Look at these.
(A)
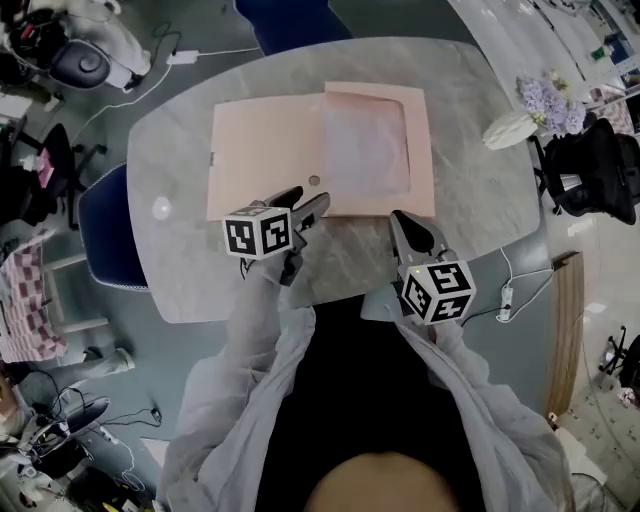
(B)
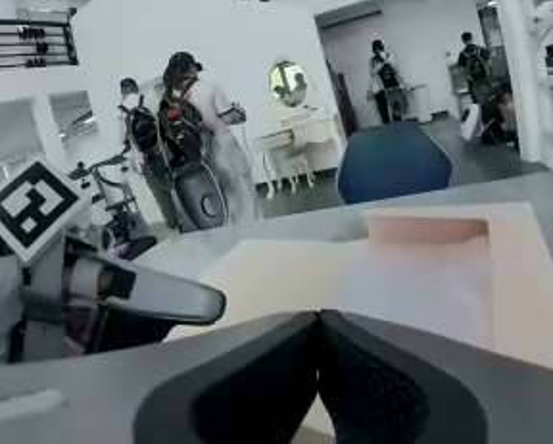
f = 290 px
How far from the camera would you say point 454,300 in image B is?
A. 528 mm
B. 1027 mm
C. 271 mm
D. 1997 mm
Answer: C.
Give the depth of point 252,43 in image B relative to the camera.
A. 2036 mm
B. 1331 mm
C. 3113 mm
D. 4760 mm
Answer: C.
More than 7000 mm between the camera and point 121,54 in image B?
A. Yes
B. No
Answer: B.
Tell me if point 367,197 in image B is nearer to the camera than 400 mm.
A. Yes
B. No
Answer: B.
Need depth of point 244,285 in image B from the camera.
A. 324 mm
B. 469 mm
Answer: B.
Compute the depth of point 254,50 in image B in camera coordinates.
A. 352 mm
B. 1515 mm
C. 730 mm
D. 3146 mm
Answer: D.
